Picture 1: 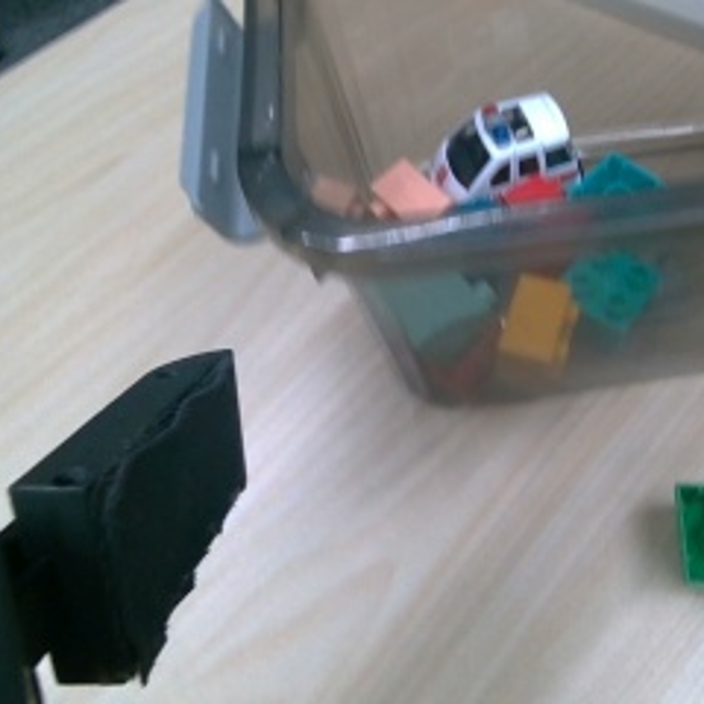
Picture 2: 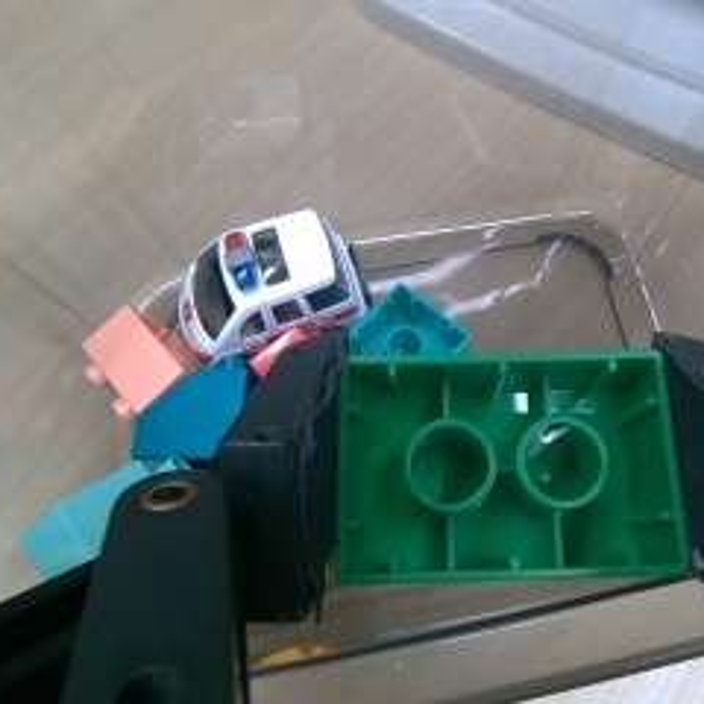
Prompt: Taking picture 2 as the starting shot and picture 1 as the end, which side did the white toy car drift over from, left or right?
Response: Left.

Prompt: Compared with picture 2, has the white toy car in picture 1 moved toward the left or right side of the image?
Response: Right.

